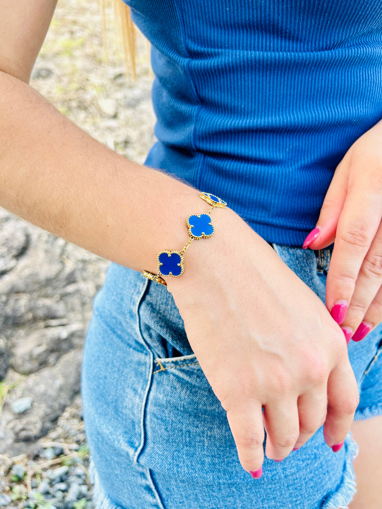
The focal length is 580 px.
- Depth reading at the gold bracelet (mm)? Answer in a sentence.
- I'd say 331mm.
